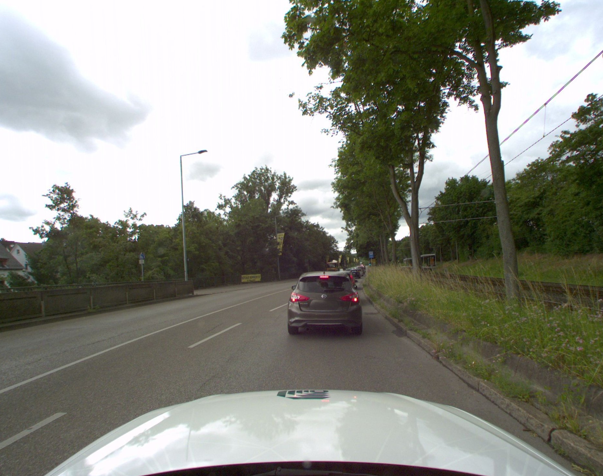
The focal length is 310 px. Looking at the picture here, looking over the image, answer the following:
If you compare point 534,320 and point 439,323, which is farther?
point 439,323

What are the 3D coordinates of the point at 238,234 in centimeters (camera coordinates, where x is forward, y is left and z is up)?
(4584, 931, 43)

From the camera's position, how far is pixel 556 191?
3089 cm

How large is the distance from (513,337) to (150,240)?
32.5 m

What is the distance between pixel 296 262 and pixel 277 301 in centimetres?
4526

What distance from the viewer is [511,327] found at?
13.8ft

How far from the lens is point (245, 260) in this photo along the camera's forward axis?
4653cm

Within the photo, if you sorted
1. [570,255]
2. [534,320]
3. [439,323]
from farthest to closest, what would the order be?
[570,255] > [439,323] > [534,320]

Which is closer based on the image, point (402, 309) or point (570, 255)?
point (402, 309)

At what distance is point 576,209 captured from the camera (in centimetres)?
2418

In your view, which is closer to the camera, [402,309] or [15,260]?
[402,309]

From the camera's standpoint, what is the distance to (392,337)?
6951mm

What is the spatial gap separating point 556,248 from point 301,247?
138 feet

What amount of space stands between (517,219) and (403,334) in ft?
98.5

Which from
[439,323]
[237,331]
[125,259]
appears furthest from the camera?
[125,259]

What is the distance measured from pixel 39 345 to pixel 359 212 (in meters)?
24.0

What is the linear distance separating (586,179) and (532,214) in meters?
10.6

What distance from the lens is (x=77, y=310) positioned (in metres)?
11.5

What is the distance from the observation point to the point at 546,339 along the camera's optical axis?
11.3 ft

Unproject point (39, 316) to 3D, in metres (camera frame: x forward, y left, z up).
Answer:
(10.01, 8.62, -2.55)

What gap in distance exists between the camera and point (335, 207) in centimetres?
2597

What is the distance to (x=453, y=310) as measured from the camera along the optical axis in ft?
19.2

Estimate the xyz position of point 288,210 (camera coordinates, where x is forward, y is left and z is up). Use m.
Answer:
(69.41, 2.92, 5.79)
